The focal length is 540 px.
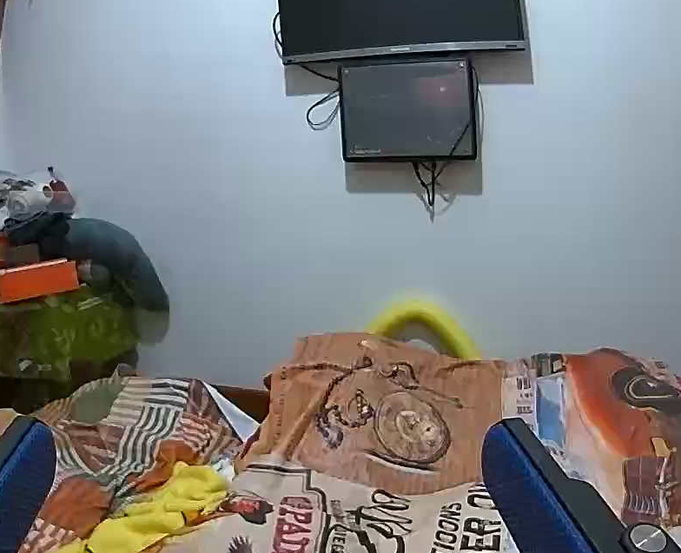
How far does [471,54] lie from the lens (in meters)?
1.44

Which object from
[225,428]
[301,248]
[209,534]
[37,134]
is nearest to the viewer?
[209,534]

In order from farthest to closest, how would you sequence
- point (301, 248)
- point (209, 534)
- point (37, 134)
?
1. point (37, 134)
2. point (301, 248)
3. point (209, 534)

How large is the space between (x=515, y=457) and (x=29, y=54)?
242.1 cm

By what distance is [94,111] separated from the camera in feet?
6.00

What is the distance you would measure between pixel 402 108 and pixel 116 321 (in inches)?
47.92

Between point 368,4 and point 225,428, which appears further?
point 368,4

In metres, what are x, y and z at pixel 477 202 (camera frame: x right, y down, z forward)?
(0.408, -0.216, 1.547)

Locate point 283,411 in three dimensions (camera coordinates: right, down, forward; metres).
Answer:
(-0.087, 0.213, 0.824)

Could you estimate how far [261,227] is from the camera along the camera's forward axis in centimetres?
174.4

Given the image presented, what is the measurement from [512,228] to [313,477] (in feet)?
3.52

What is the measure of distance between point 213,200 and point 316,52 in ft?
2.01

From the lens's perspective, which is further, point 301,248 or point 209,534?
point 301,248

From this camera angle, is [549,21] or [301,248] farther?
[301,248]

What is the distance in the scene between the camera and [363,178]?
162.5 cm

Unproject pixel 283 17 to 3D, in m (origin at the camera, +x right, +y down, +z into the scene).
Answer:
(-0.154, -0.793, 1.505)

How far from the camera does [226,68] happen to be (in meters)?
1.66

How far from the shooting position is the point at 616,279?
1.48 meters

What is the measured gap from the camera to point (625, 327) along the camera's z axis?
149.4cm

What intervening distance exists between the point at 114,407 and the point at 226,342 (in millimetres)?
707

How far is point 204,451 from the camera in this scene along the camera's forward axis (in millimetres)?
1088

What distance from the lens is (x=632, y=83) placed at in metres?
1.34

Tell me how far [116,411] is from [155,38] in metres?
1.30
